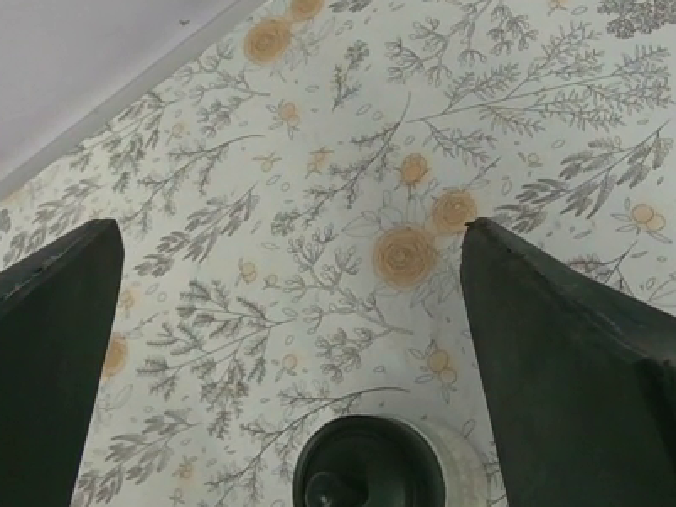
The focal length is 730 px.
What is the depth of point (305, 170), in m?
0.50
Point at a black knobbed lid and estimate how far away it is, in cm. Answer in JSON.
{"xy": [366, 467], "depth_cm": 30.1}
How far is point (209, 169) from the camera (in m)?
0.54
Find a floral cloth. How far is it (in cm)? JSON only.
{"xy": [509, 69], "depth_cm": 46.1}
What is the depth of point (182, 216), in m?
0.53
